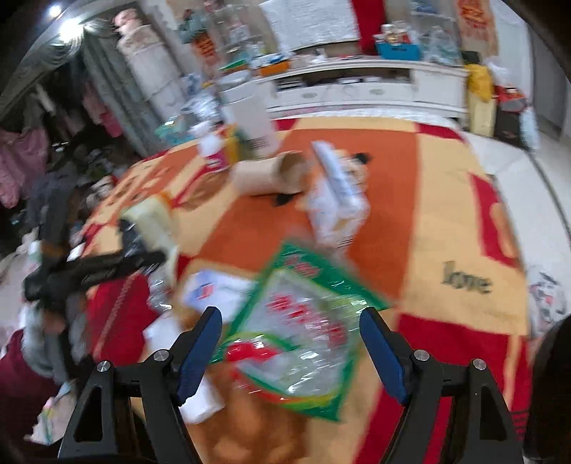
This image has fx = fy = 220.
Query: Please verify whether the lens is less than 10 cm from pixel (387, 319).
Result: no
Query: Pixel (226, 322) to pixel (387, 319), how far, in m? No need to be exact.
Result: 0.14 m
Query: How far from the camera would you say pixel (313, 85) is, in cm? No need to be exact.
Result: 130 cm
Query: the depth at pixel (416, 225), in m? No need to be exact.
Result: 0.20 m
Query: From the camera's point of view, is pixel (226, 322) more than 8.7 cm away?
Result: yes
